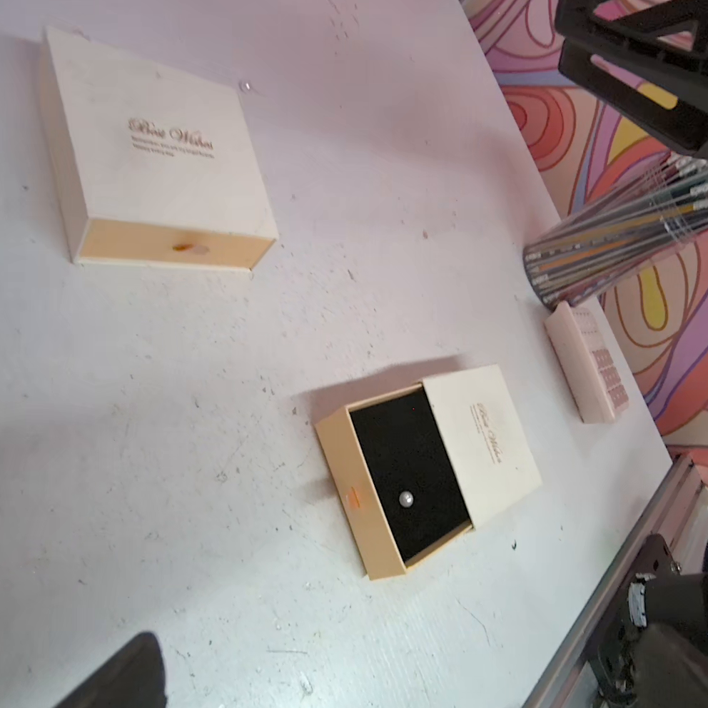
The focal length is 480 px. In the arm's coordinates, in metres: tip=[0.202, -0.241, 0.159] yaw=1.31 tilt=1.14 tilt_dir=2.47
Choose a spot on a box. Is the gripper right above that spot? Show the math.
Box: pixel (151, 151)
Where the gripper would land: (157, 670)
Offset right in the picture ~ -0.063 m
Offset up in the picture ~ 0.200 m
Picture right, in the arm's axes = (cos(yaw), sin(yaw)) = (cos(1.31), sin(1.31)) = (0.258, 0.966)
Picture up, in the arm's axes = (-sin(yaw), cos(yaw)) = (-0.966, 0.258)
Move = offset right * picture right + offset up * picture up = -0.063 * (0.258, 0.966) + 0.200 * (-0.966, 0.258) = (-0.209, -0.009) m
Target = tip + move = (0.202, -0.241) + (-0.209, -0.009) = (-0.007, -0.250) m
Length of the move = sqrt((-0.209)**2 + (-0.009)**2) = 0.209 m
Lined up (within 0.02 m)? 0.209 >= 0.02, so no
